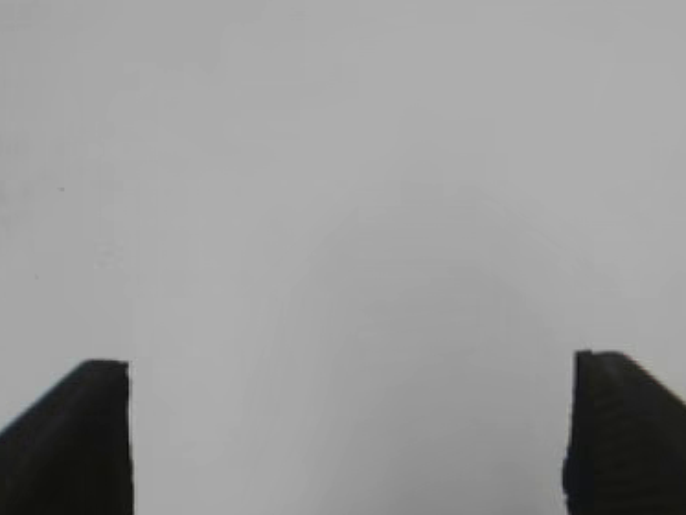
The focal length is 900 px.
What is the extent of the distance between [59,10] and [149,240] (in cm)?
16.9

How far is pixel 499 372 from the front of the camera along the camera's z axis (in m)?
0.38

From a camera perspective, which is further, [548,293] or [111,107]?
[111,107]

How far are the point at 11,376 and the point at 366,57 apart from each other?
24.0 centimetres

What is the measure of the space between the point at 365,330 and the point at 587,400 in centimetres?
28.1

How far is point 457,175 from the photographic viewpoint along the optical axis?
1.438 feet

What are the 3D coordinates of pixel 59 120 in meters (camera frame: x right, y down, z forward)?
(-0.143, -0.069, 0.458)

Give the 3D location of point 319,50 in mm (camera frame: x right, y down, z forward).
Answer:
(-13, -112, 486)

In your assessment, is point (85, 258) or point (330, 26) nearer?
point (85, 258)

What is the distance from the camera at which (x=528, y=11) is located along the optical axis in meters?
0.50

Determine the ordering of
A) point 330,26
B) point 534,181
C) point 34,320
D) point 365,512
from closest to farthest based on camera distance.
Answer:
point 365,512 → point 34,320 → point 534,181 → point 330,26

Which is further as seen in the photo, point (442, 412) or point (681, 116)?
point (681, 116)

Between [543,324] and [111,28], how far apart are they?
28.4 cm

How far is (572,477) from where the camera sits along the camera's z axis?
119mm

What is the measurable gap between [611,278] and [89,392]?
0.34m

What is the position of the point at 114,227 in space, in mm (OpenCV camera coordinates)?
(-106, -14, 421)

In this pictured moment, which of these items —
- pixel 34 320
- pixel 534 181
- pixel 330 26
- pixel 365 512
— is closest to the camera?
pixel 365 512

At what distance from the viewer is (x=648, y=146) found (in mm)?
449

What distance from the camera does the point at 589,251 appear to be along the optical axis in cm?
41.4

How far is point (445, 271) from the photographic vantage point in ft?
1.34

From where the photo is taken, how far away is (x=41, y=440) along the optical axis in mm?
95

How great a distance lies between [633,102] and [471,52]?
89mm

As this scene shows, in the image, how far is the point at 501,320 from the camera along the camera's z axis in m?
0.39
